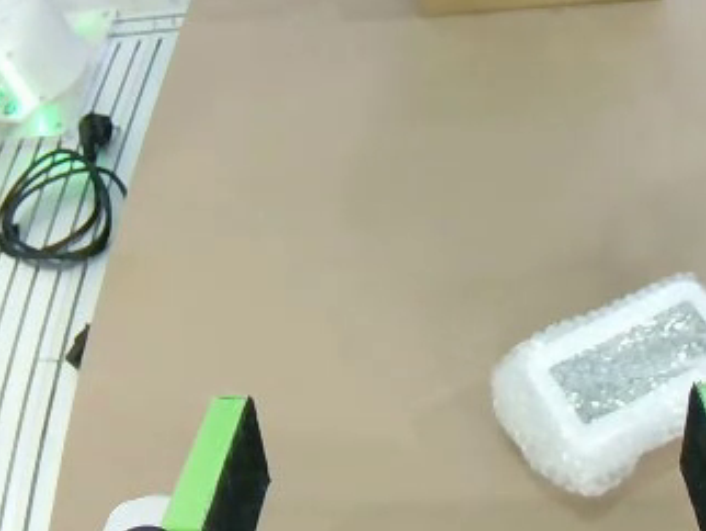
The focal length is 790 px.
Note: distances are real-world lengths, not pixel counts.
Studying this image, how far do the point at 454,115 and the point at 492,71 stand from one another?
6.2 cm

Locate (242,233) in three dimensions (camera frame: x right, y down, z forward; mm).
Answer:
(-88, -24, 628)

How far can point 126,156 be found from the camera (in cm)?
88.3

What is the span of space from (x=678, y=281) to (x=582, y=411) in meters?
0.116

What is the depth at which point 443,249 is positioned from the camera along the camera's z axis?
23.16 inches

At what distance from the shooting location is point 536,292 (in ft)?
1.818

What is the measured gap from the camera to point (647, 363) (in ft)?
1.461

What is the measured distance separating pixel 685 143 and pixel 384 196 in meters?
0.247

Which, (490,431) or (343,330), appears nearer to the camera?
(490,431)

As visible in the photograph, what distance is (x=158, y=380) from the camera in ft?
1.861

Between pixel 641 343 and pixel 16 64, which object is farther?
pixel 16 64

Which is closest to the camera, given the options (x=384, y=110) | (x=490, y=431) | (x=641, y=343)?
(x=641, y=343)

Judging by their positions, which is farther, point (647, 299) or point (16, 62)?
point (16, 62)

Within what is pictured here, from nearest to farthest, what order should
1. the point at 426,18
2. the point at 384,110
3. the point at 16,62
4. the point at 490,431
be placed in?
the point at 490,431
the point at 384,110
the point at 426,18
the point at 16,62

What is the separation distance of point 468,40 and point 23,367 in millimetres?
537

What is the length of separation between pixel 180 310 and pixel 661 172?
1.267ft

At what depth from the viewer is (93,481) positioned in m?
0.531

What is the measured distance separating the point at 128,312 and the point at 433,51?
1.163ft

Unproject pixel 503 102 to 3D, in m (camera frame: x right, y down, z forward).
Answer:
(0.126, -0.138, 0.659)

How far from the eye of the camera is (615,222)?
57.5cm

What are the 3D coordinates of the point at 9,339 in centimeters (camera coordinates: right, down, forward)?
(-35.5, 8.1, 77.6)

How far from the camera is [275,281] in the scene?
0.598 metres

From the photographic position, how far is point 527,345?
18.09 inches
